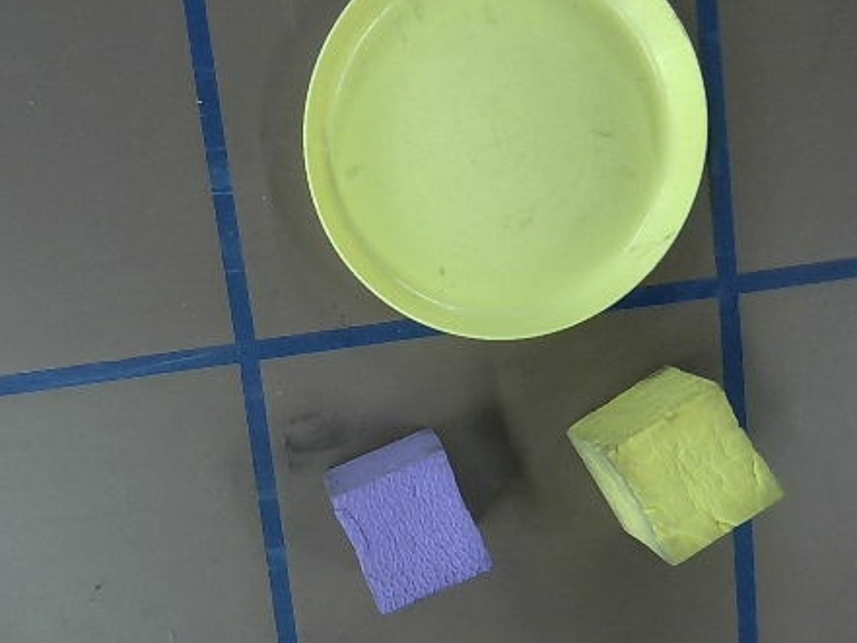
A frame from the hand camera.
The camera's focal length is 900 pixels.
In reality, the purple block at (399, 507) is 0.052 m wide.
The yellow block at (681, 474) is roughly 0.072 m across.
